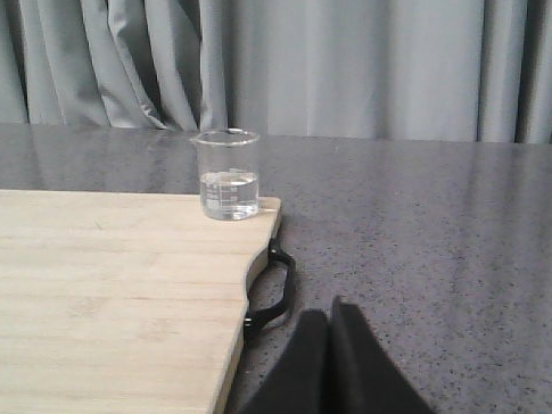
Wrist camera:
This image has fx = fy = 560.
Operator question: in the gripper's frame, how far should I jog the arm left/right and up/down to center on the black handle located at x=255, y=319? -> 4.0 cm to the left and 9.5 cm down
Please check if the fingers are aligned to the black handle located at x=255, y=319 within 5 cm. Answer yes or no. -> No
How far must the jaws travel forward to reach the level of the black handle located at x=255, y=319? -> 15.8 cm
